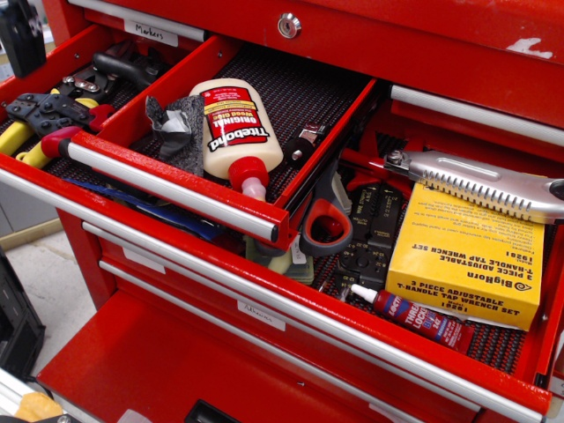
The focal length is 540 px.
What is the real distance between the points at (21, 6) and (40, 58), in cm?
5.1
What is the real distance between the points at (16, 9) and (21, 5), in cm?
0.7
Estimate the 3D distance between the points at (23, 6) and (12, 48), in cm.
3.1
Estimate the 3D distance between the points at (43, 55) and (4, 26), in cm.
4.2
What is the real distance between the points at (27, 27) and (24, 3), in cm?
1.6
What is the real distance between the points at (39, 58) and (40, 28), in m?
0.035
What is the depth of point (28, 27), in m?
0.364
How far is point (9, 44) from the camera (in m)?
0.370
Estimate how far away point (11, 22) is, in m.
0.360
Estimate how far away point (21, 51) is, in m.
0.374
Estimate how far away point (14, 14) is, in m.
0.360
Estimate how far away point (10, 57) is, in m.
0.380
